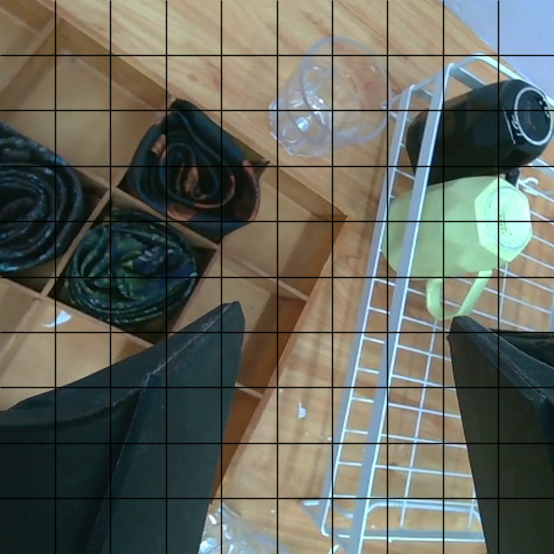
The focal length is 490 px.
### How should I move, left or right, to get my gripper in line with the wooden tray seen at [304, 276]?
left

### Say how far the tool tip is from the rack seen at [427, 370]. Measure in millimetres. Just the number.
380

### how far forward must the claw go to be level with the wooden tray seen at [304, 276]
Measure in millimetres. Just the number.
180

